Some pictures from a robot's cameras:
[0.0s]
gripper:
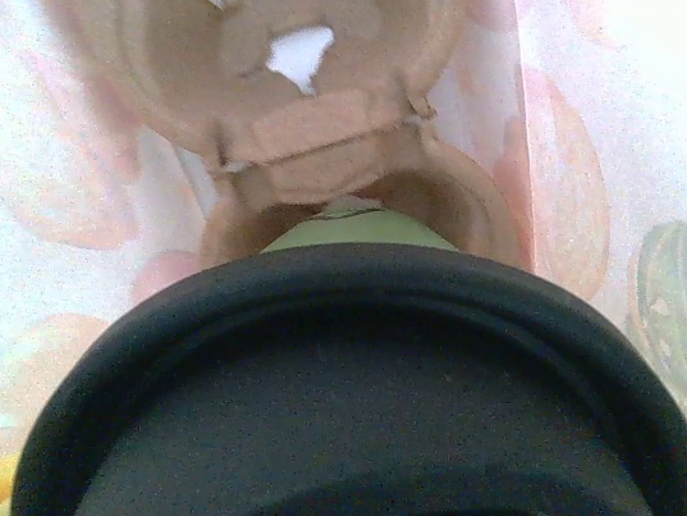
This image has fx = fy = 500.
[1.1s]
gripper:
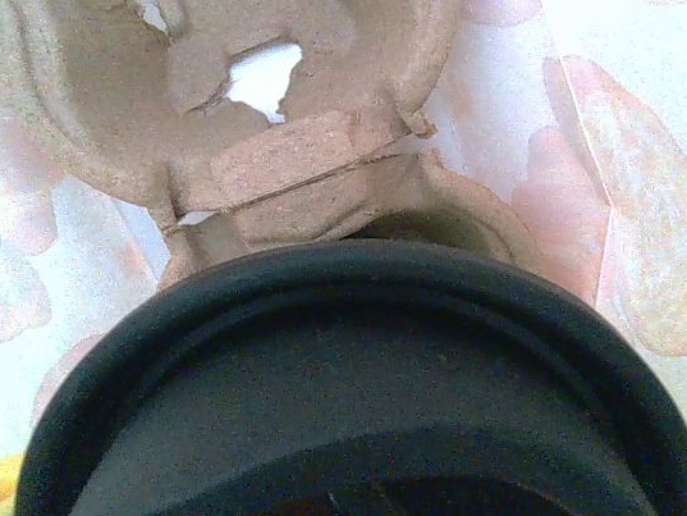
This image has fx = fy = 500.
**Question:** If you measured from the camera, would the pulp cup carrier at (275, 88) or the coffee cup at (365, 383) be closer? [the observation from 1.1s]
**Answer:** The coffee cup.

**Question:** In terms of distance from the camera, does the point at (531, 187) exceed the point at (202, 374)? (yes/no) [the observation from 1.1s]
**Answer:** Yes.

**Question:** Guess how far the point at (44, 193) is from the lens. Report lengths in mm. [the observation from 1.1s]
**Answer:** 153 mm.

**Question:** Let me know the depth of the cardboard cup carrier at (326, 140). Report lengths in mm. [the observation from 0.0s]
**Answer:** 141 mm.

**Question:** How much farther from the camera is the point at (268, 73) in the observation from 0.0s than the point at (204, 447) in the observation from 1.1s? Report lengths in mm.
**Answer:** 112 mm.

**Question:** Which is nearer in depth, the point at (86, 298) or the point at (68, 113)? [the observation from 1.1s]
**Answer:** The point at (68, 113).

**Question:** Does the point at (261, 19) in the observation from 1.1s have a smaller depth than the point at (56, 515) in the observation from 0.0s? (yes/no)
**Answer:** No.

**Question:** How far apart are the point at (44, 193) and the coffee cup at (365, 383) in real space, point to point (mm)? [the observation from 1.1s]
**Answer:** 137 mm.

